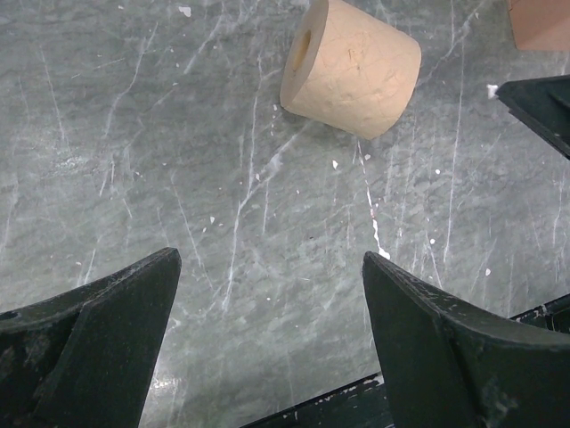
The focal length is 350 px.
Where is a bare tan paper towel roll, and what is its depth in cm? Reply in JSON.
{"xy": [351, 67], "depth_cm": 31.8}
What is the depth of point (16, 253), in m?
0.29
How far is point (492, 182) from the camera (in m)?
0.50
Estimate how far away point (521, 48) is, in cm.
55.2
